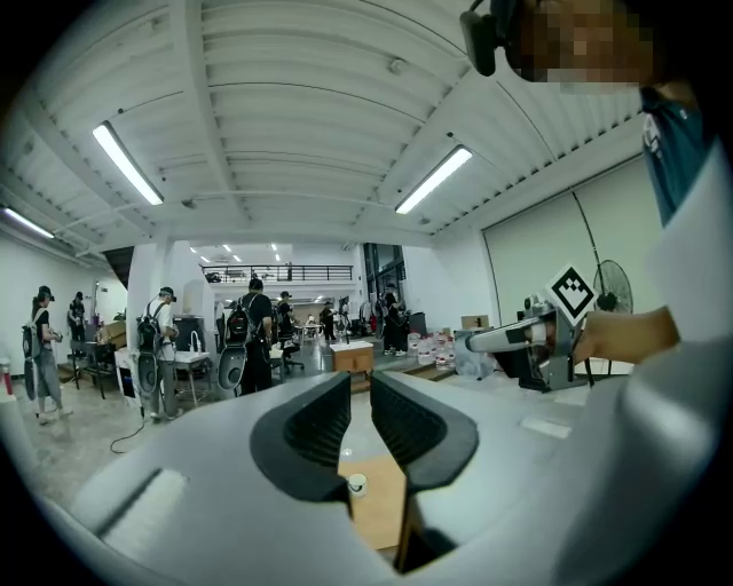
- Of point (379, 147) and point (512, 314), which has the smaller depth?
- point (379, 147)
- what is distance of point (338, 147) to the camera
Round it.
- 5 feet
- How far away does point (475, 253) sit from the point where this was shot? Round it.
- 10 feet
- Quick one: depth of point (490, 220)? Round it.
- 9 feet
- Distance of point (391, 358) from the lens? Round it.
- 11 feet
- Measure the straight-line distance from point (391, 358) to point (490, 220). Round it.
- 11 feet
- Distance of point (379, 147) relative to point (236, 188)? Round it.
- 6 feet
